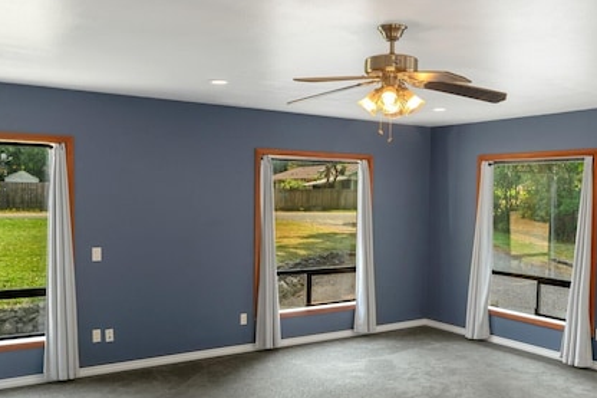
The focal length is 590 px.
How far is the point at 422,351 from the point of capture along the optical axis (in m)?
6.15

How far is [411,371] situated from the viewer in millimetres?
5483

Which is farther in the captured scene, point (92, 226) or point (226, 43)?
point (92, 226)

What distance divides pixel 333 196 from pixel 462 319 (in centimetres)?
211

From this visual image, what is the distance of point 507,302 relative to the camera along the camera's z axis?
6.54 metres

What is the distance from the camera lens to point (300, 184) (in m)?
6.59

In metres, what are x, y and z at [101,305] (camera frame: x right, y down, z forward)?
(-1.72, 0.92, 5.36)

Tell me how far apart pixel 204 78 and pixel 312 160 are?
2337 millimetres

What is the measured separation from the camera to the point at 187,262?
18.9 ft

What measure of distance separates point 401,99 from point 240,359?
3.66 metres

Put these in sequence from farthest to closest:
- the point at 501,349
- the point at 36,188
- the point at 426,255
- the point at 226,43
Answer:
the point at 426,255 → the point at 501,349 → the point at 36,188 → the point at 226,43

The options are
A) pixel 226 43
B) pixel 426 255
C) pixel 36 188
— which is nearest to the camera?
pixel 226 43

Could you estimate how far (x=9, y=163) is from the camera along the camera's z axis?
514 cm

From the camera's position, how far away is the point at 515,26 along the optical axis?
2.83 metres

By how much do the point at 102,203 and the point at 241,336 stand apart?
6.32 feet

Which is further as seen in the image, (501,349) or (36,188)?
(501,349)

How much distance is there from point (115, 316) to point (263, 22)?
3481mm

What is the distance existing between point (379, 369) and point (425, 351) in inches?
32.8

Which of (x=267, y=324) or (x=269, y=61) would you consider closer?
(x=269, y=61)

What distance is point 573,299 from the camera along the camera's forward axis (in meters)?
5.55

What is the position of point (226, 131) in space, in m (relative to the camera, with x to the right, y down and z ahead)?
(-0.71, -0.67, 5.94)

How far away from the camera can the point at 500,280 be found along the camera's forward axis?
6629 mm

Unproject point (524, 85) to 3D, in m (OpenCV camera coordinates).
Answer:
(1.73, -0.87, 4.40)
